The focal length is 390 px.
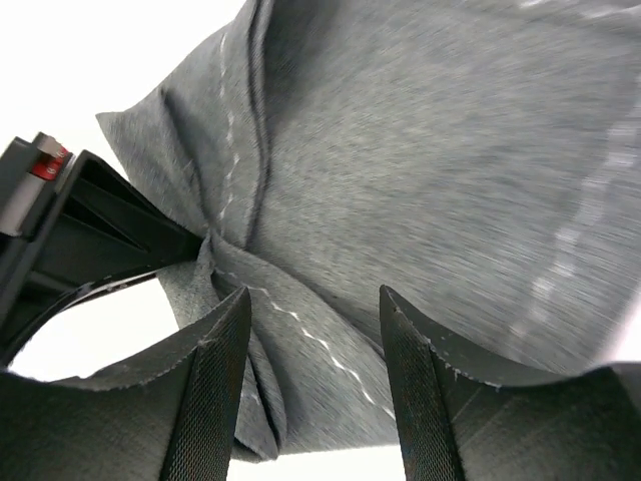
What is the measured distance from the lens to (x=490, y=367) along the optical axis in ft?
0.258

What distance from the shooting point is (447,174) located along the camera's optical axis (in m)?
0.166

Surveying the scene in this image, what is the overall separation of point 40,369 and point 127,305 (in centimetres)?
15.7

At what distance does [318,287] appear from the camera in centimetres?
20.5

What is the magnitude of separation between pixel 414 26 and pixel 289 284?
0.135m

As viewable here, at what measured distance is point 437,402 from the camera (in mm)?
80

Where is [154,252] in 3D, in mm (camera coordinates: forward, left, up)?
(202, 84, -9)

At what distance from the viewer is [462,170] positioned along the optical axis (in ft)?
0.536

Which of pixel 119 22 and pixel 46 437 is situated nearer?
pixel 46 437

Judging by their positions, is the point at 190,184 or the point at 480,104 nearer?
the point at 480,104

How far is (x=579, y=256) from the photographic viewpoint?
0.151 m

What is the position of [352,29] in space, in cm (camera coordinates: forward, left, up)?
(18.5, -1.6, 9.6)

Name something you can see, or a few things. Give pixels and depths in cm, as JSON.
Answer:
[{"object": "napkin", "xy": [451, 150], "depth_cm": 16.4}]

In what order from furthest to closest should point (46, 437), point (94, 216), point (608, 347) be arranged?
point (94, 216)
point (608, 347)
point (46, 437)

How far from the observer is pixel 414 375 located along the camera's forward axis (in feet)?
0.327

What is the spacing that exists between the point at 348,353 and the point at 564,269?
0.103 meters

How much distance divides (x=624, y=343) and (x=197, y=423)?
0.158 metres

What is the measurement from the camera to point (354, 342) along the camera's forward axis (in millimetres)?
192
